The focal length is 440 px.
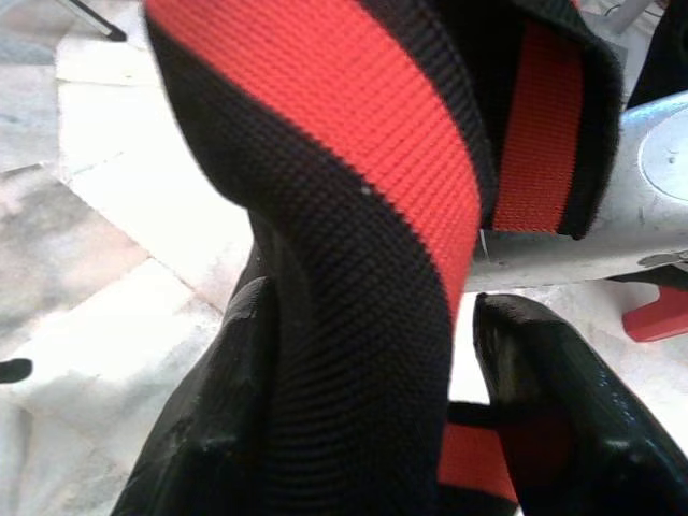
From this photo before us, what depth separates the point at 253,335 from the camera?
6.9 cm

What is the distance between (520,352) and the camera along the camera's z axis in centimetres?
7.7

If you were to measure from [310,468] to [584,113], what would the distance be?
0.233ft

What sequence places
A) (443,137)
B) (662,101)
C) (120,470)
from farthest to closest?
1. (120,470)
2. (662,101)
3. (443,137)

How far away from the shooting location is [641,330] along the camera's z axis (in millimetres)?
921

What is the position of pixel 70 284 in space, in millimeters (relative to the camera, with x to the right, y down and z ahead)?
(-523, 48, 808)

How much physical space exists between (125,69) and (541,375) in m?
1.149

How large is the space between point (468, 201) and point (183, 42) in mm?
44

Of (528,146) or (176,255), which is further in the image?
(176,255)

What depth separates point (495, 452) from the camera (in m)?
0.085

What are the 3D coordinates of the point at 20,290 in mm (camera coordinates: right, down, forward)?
(-605, 59, 793)

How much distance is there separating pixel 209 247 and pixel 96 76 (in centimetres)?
49.3

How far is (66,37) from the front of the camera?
0.985 m

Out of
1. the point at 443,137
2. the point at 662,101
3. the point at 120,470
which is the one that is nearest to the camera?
the point at 443,137

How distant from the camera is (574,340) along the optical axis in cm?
7.4

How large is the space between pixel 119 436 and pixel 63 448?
0.088 meters

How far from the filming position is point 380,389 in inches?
2.19

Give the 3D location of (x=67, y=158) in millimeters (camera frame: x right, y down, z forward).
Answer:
(-585, -209, 892)

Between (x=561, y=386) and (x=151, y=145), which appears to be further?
(x=151, y=145)

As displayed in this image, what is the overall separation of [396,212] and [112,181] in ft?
3.213

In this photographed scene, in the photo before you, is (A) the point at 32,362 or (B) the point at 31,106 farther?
(B) the point at 31,106

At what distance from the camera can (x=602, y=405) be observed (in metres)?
0.062

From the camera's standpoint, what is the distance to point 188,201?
890 millimetres
